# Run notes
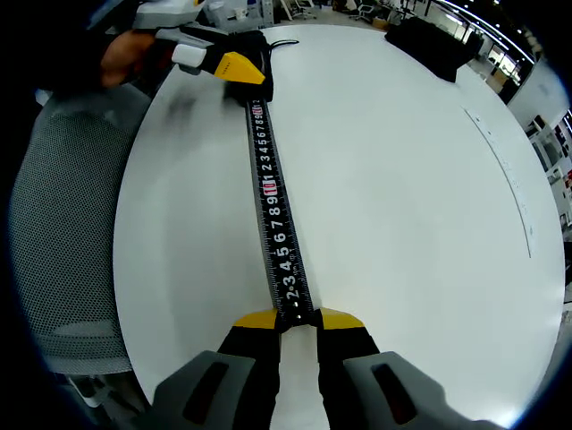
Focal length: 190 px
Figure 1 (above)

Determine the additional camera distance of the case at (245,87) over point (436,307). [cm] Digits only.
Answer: 5.1
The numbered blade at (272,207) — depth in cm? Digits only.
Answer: 13.4
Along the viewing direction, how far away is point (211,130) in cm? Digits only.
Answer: 18.1
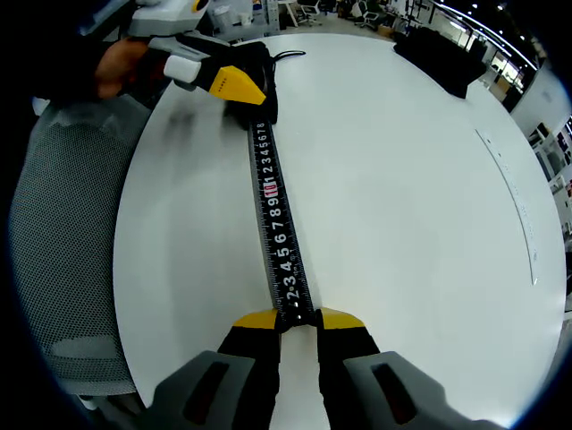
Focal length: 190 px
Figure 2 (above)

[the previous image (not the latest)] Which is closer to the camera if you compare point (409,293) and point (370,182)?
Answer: point (409,293)
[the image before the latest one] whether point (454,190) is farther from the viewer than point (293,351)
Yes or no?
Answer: yes
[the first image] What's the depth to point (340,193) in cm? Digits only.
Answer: 15.0
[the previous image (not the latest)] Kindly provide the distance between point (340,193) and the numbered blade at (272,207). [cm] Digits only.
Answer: 5.6
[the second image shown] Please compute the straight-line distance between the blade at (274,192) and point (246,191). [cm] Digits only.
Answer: 3.3
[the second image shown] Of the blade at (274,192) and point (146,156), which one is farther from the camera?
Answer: point (146,156)
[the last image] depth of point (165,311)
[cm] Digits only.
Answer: 12.4
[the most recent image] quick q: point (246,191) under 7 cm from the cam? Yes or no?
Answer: no
